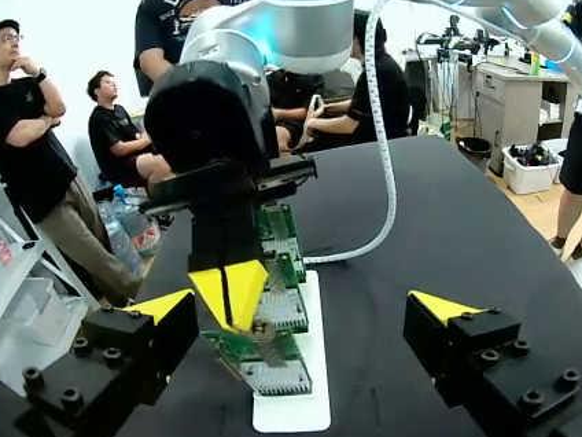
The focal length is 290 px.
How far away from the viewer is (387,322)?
0.33 m

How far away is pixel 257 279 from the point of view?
173 millimetres

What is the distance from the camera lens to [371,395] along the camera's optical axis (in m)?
0.26

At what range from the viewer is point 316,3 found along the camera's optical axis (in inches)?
7.78

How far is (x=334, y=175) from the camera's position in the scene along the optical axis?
0.64 meters

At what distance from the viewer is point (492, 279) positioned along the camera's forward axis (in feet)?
1.06

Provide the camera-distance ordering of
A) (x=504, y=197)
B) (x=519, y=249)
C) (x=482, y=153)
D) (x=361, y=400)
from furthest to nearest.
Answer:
1. (x=482, y=153)
2. (x=504, y=197)
3. (x=519, y=249)
4. (x=361, y=400)

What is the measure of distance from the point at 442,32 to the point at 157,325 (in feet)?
9.76

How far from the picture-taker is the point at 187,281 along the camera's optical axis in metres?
0.45

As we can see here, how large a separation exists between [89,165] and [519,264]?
250.7 centimetres

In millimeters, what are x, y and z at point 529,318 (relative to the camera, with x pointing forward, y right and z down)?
(257, 297, 137)

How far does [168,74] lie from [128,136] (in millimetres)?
1991

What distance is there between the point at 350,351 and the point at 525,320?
8.96 inches

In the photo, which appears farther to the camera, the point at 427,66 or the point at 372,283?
the point at 427,66

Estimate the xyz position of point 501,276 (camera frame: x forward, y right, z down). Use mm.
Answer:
(322, 293, 90)

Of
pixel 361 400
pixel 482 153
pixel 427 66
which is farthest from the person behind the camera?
pixel 427 66

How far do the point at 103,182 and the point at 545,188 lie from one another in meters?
3.22

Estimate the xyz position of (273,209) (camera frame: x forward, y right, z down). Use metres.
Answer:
(0.305, -0.018, -0.009)

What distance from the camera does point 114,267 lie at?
3.888ft

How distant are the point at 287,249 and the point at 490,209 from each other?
1.237 ft

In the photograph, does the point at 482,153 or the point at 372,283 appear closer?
the point at 372,283

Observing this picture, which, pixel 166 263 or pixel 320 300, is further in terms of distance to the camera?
pixel 166 263

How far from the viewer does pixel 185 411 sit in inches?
10.57
